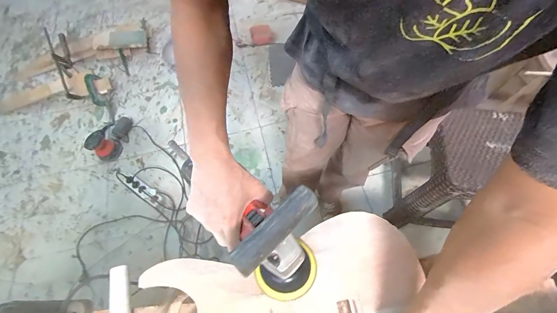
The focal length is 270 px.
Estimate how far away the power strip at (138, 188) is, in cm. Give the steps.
Opposite edges: (115, 172), (159, 201)
True size ≈ 24.8 cm
Size in the image = √((159 - 115)² + (201 - 172)²) = 53 px
Depth = focal length · true size / size in the image = 270 · 24.8 / 53 = 126.3 cm
